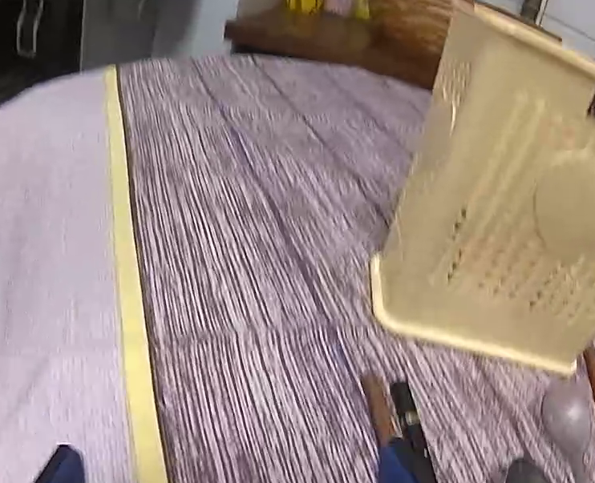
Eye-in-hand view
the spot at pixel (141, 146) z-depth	326 mm
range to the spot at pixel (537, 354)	243 mm
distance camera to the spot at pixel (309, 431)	182 mm
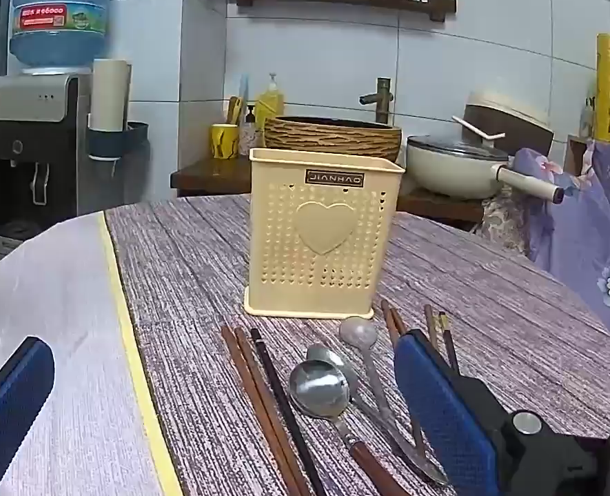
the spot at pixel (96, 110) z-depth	817 mm
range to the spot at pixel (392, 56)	1287 mm
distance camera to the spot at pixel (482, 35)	1230 mm
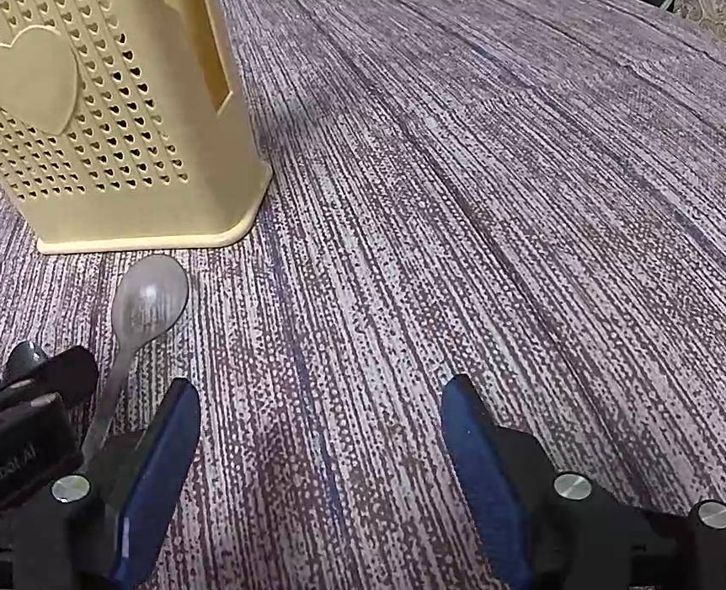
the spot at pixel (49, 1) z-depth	135 mm
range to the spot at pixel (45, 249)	242 mm
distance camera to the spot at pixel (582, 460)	134 mm
